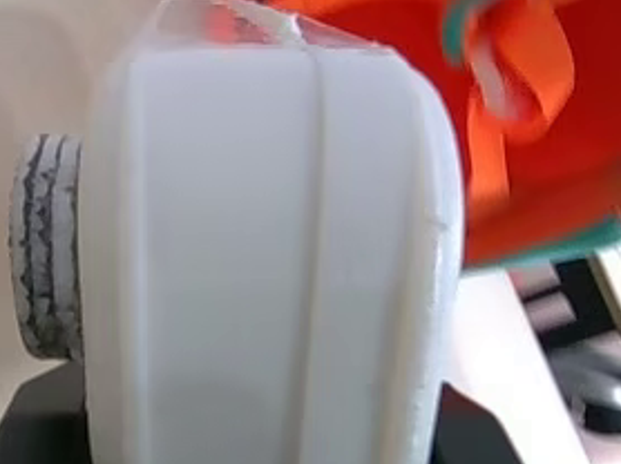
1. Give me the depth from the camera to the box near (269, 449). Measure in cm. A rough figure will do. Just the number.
6
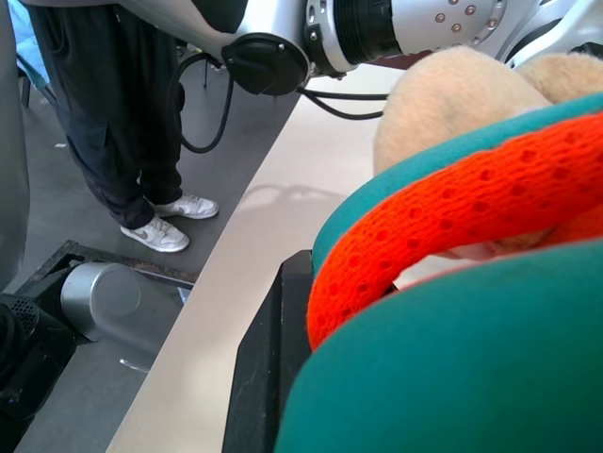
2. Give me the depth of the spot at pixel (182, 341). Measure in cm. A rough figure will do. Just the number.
34
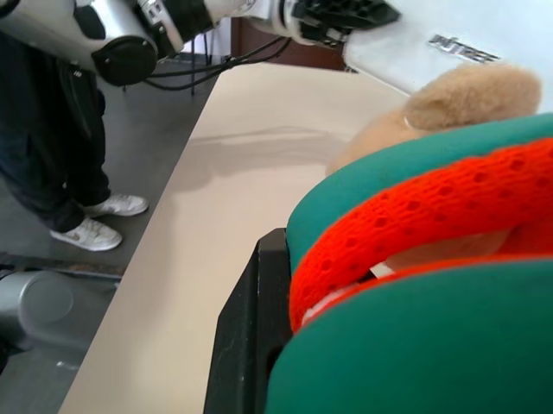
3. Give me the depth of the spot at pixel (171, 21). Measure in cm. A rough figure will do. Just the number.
34
